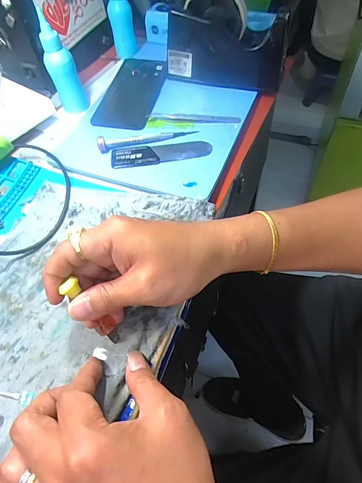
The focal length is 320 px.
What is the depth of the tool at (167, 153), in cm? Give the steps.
Edges: (110, 160), (212, 147)
Real size across the view ≈ 12.3 cm
Size in pixels = sqrt((212 - 110)^2 + (160 - 147)^2) = 103 px
Distance from the camera = focal length * real size / size in pixels = 320 * 12.3 / 103 = 38.2 cm
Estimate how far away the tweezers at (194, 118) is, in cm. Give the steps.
Edges: (149, 116), (240, 121)
Real size across the view ≈ 11.7 cm
Size in pixels = sqrt((240 - 149)^2 + (121 - 116)^2) = 91 px
Distance from the camera = focal length * real size / size in pixels = 320 * 11.7 / 91 = 41.1 cm
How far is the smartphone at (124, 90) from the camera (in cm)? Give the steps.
Edges: (146, 59), (115, 128)
Real size across the view ≈ 10.6 cm
Size in pixels = sqrt((146 - 115)^2 + (128 - 59)^2) = 76 px
Distance from the camera = focal length * real size / size in pixels = 320 * 10.6 / 76 = 44.6 cm
